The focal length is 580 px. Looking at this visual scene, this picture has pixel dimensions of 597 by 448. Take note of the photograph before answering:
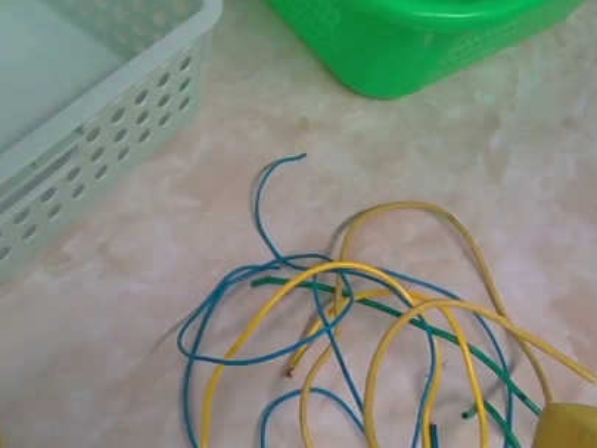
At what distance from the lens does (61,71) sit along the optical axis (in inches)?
12.93

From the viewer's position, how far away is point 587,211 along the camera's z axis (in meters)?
0.33

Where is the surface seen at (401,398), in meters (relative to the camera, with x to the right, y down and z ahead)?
(0.046, 0.079, 0.265)

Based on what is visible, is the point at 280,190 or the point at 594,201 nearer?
the point at 280,190

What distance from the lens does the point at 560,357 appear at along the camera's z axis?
0.28 meters

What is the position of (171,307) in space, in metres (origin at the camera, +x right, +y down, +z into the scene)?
(-0.060, 0.039, 0.271)

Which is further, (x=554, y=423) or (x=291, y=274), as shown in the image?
(x=291, y=274)

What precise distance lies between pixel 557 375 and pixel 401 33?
0.18 metres

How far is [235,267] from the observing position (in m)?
0.29

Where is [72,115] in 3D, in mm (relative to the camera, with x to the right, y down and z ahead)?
(-87, -42, 217)

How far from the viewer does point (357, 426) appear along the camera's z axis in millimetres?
257

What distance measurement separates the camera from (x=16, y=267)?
265 mm

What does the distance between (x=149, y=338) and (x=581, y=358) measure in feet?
0.68

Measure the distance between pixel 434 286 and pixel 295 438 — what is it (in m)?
0.10

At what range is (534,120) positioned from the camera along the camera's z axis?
365mm

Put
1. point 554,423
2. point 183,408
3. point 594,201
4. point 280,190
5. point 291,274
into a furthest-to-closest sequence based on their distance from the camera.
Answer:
point 594,201, point 280,190, point 291,274, point 183,408, point 554,423

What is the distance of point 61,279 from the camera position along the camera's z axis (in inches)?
10.62

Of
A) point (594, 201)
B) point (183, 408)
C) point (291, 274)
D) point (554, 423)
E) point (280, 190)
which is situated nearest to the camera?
point (554, 423)

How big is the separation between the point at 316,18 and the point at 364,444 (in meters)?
0.23

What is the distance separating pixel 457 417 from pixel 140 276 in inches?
6.29

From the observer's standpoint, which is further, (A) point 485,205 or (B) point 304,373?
(A) point 485,205

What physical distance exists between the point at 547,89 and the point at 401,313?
7.94 inches

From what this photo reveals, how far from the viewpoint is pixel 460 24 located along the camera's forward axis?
0.26m
